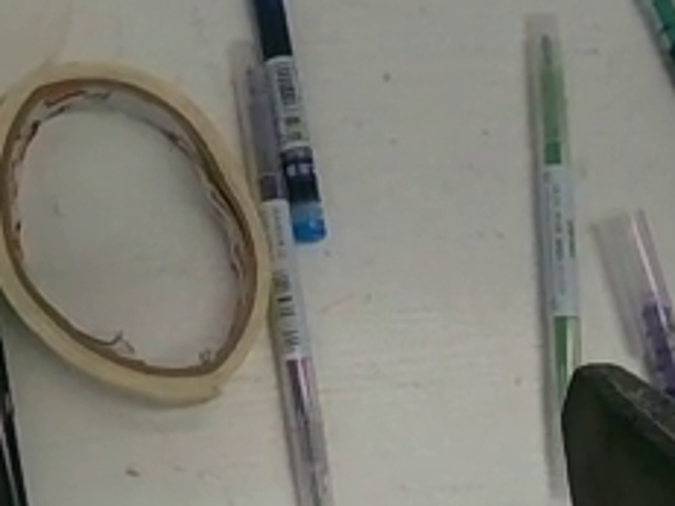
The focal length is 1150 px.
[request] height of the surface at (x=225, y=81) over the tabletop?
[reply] Roughly 0 millimetres.
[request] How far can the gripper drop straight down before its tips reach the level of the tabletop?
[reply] Roughly 187 millimetres.
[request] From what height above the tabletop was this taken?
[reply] Roughly 336 millimetres.
